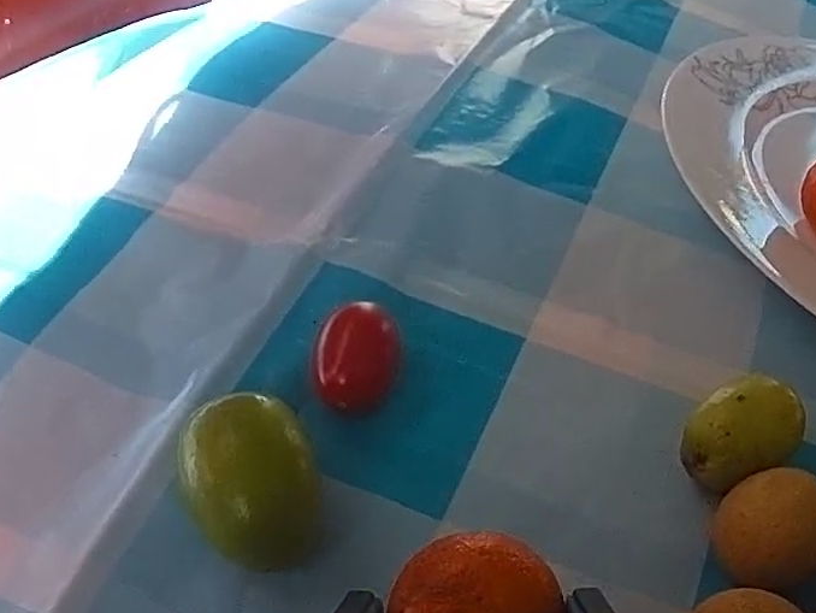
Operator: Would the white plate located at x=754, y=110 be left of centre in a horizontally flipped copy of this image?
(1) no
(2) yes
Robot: (2)
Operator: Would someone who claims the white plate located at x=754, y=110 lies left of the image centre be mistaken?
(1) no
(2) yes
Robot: (2)
